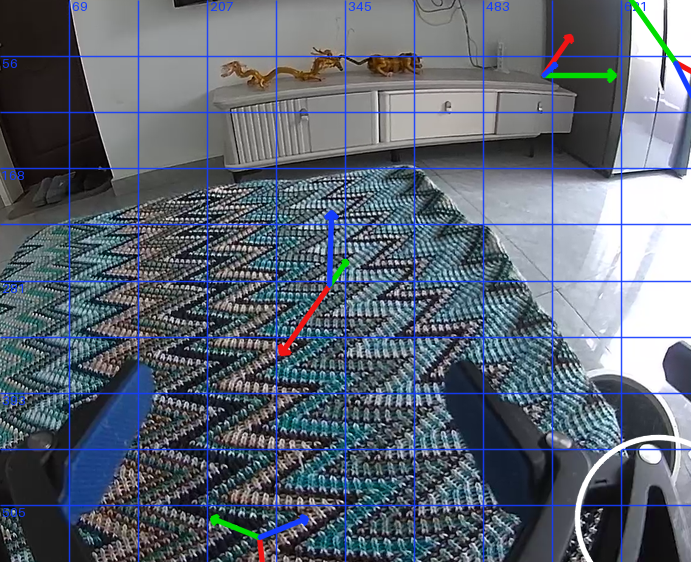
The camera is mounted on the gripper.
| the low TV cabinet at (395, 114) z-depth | 1.4 metres |
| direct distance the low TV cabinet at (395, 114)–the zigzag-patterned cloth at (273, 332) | 1.4 metres |
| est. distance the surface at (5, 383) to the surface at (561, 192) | 1.8 metres |
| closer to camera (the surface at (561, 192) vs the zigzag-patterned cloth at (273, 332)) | the zigzag-patterned cloth at (273, 332) |
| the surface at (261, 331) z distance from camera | 0.3 metres |
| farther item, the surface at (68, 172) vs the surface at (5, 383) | the surface at (68, 172) |
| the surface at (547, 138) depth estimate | 1.9 metres |
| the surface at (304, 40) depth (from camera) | 1.4 metres |
